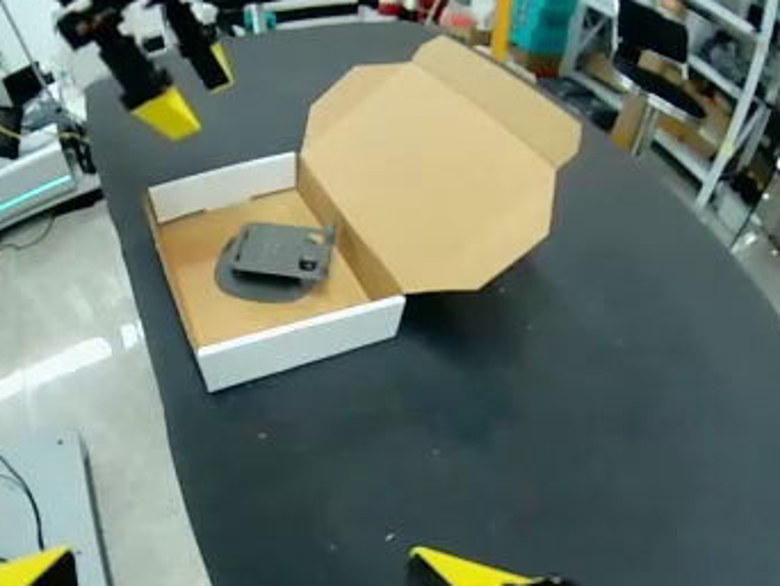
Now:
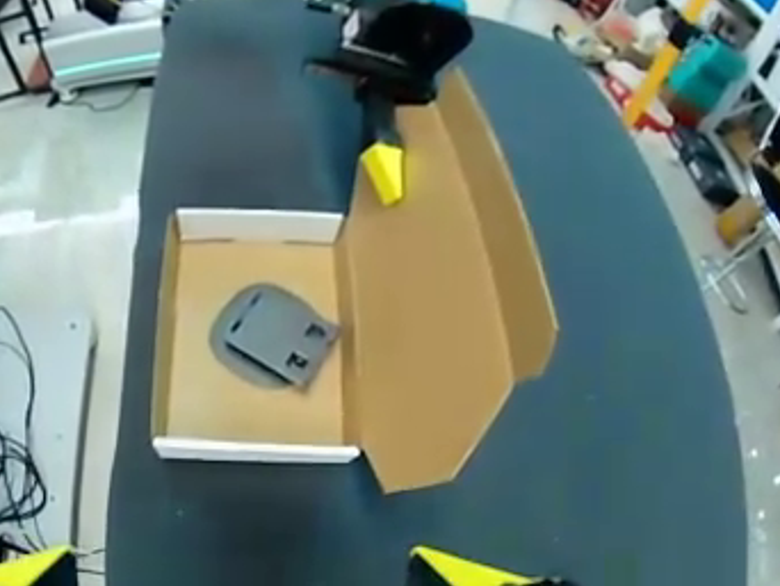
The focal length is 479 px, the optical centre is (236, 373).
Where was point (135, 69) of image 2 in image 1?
[48, 198]
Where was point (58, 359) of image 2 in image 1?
[54, 477]
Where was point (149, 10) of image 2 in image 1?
[46, 136]
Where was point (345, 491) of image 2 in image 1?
[407, 359]
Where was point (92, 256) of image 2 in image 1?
[60, 383]
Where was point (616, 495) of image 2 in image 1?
[638, 292]
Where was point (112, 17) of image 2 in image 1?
[14, 152]
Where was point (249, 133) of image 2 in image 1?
[186, 144]
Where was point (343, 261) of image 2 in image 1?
[311, 185]
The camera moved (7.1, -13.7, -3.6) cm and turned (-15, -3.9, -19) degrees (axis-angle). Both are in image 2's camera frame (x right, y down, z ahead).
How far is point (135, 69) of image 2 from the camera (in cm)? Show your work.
Same point in image 1: (48, 198)
Lens distortion: too large to triangulate
Depth ≈ 144.4 cm
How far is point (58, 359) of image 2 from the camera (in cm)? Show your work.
Same point in image 1: (54, 477)
Lens distortion: too large to triangulate
Depth ≈ 111.5 cm
